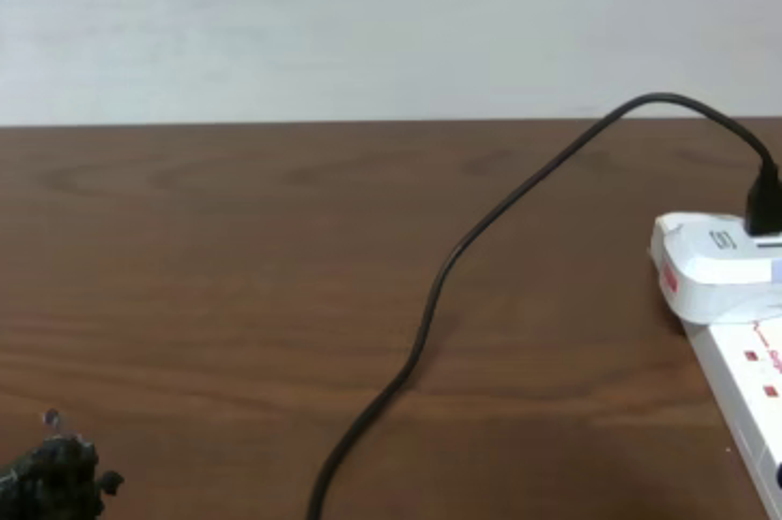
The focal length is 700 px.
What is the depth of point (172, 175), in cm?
54.4
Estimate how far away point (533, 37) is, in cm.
57.2
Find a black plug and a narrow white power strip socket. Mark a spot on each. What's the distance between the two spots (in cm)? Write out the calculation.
Black plug: at (768, 200), depth ~ 32.6 cm
Narrow white power strip socket: at (737, 278), depth ~ 32.0 cm
Offset across the image ~ 4.0 cm
Depth offset = 32.6 - 32.0 = 0.6 cm
Straight-line distance = sqrt(offset across the image**2 + depth offset**2) = sqrt(4.0**2 + 0.6**2) = 4.0 cm
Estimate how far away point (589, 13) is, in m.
0.559
